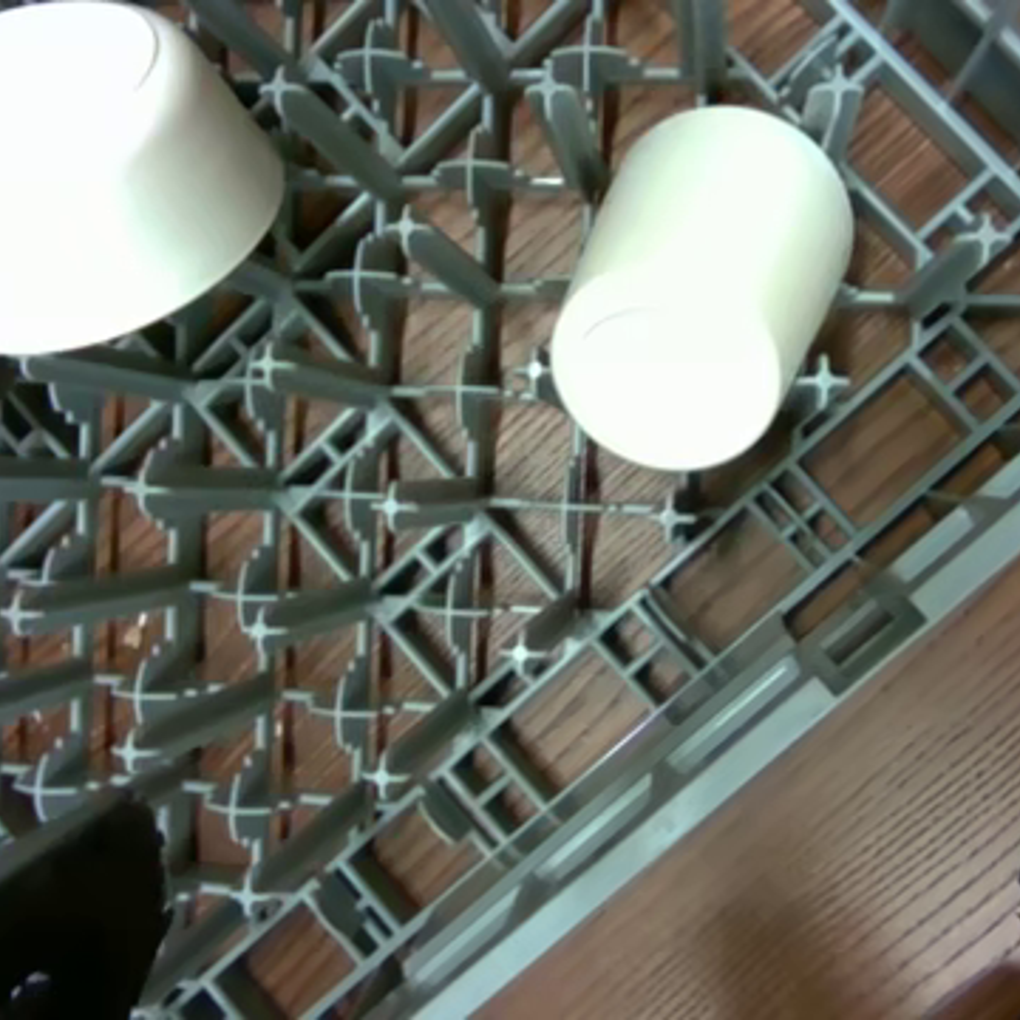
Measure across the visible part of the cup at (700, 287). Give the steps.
Real size ≈ 6.0 cm
Endpoints: (591, 235), (810, 341)
Size in the image = √((810 − 591)² + (341 − 235)²) = 243 px
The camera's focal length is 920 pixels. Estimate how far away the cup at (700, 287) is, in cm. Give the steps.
Depth = focal length × real size ÷ size in the image = 920 × 6.0 ÷ 243 = 22.7 cm
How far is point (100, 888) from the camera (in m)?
0.084
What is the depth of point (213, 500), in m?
0.288
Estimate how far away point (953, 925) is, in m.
0.324
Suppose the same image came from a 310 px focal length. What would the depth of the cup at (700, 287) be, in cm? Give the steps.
Depth = focal length × real size ÷ size in the image = 310 × 6.0 ÷ 243 = 7.7 cm
